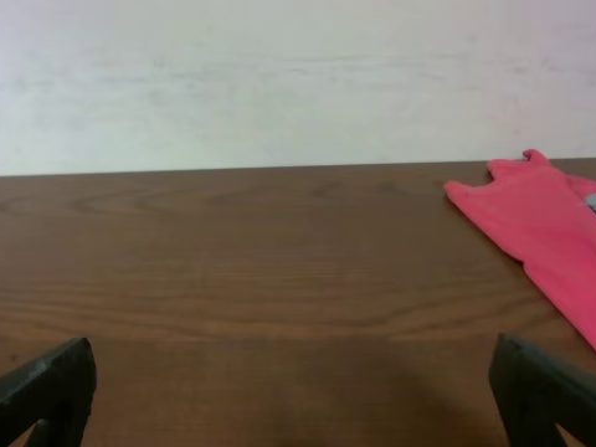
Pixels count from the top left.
1. How far do you reckon the spot at pixel (530, 248) is from the spot at pixel (232, 83) (centimeters)? Reply in plain English.
They're about 41.5 centimeters apart.
2. Judging from the image, how far is the spot at pixel (548, 222) from the spot at pixel (24, 389) (centimeters)? Reply in plain English.
Estimated: 46.6 centimeters.
3. how about the spot at pixel (232, 83), is it farther than 100 centimeters from the camera
(yes/no)
no
4. depth from camera for the spot at pixel (24, 389)
In centimeters, please. Reply in plain English.
7.2 centimeters from the camera.
5. Not the pixel distance, the real one: how far is the spot at pixel (211, 288) from the spot at pixel (457, 81) (centimeters)? Reply in plain English.
Just about 42.2 centimeters.
6. Can you tell how far the spot at pixel (278, 394) is from the camera (centimeters)? Reply in plain English.
The depth is 27.8 centimeters.
